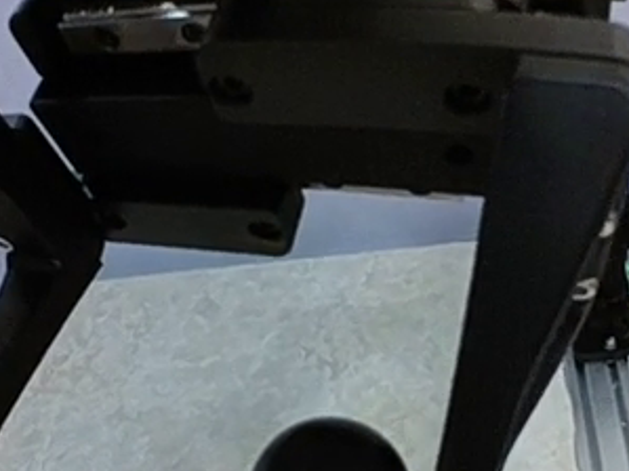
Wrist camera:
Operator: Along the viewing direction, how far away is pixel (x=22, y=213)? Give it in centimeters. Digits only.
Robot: 14
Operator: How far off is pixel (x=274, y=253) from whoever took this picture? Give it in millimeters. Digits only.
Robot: 164
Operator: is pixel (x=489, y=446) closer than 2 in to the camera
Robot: No.
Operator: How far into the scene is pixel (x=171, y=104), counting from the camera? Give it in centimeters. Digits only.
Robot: 14
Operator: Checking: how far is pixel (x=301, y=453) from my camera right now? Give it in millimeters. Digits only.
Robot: 91
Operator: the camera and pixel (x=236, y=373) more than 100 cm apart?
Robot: No.
